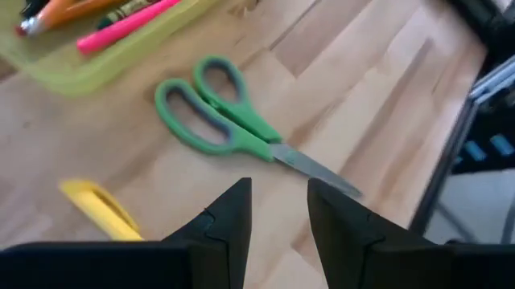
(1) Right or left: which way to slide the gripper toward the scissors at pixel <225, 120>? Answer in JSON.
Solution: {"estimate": "left"}
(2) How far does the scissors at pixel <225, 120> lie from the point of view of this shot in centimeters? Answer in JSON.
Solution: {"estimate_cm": 20.5}
